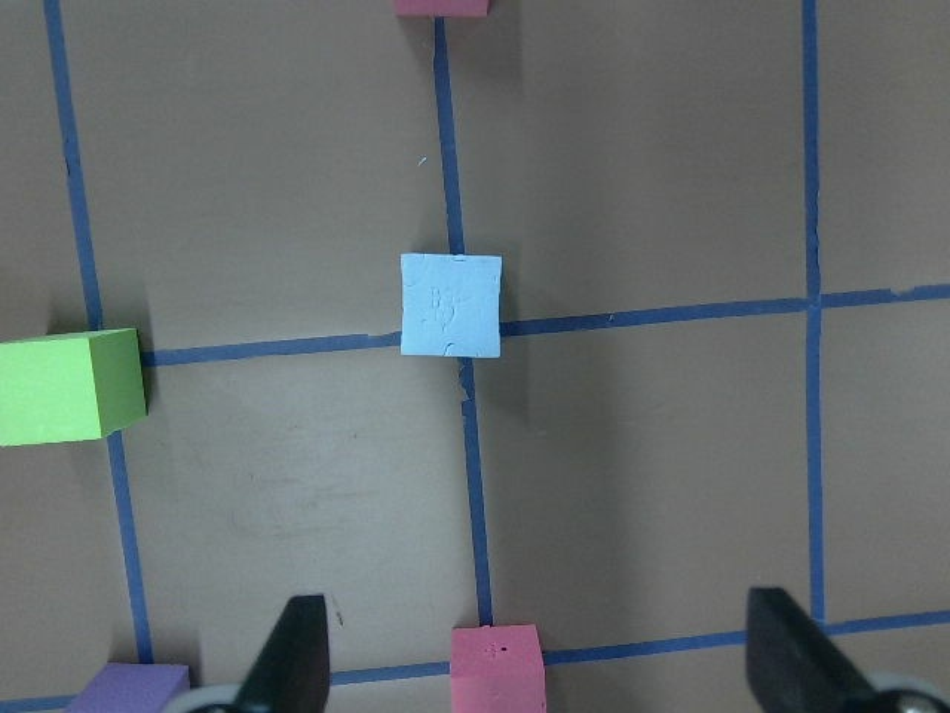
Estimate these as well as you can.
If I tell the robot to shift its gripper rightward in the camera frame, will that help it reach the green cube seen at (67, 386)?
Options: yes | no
no
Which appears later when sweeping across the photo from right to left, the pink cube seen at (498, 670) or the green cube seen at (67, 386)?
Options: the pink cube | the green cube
the green cube
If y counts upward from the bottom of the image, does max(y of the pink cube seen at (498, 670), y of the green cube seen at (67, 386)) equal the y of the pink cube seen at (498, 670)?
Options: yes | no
no
